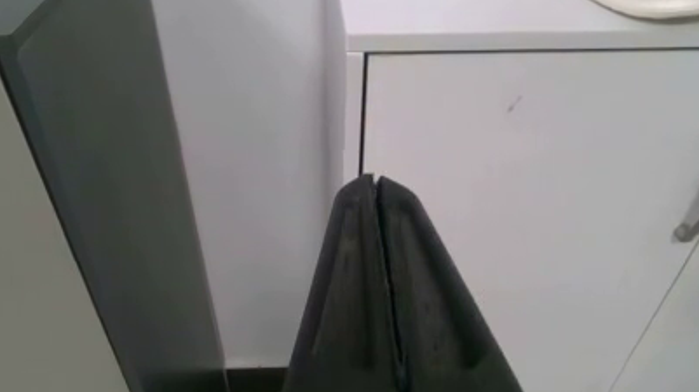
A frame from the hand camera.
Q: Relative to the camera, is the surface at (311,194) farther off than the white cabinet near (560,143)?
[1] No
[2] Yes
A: [2] Yes
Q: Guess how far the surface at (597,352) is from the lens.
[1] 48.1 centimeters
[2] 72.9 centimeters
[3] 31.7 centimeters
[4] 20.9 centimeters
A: [1] 48.1 centimeters
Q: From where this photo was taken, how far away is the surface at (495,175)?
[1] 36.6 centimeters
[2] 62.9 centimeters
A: [1] 36.6 centimeters
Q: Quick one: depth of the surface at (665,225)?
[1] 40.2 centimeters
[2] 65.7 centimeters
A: [1] 40.2 centimeters
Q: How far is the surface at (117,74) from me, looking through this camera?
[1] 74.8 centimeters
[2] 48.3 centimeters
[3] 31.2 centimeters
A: [2] 48.3 centimeters
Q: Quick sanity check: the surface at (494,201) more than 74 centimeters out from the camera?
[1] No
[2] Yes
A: [1] No
